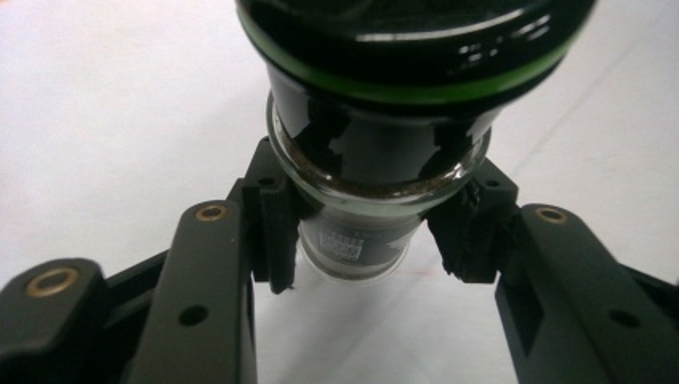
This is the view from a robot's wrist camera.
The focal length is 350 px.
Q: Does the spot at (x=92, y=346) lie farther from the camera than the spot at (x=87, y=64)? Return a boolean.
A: False
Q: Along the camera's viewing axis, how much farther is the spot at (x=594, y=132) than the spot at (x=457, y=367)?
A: Something like 2.6 in.
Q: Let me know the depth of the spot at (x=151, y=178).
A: Its depth is about 6.6 in.
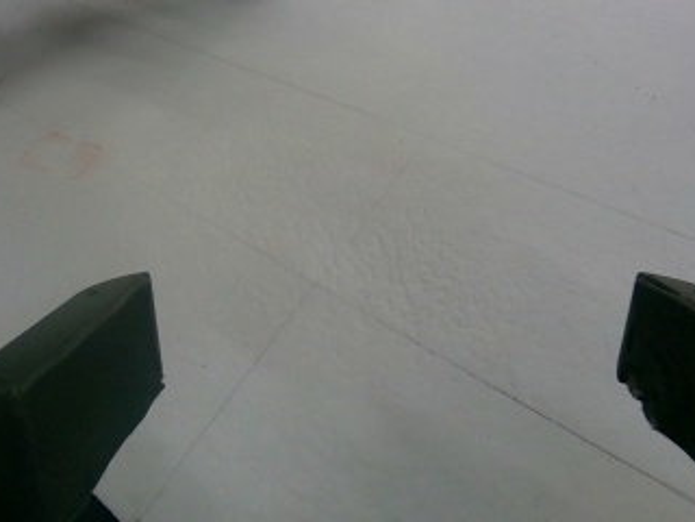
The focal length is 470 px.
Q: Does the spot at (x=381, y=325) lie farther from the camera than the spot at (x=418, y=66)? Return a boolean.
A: False
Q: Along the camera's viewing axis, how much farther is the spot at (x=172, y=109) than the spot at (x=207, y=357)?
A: Something like 3.0 in.
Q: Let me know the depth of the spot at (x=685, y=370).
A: Its depth is about 3.0 in.
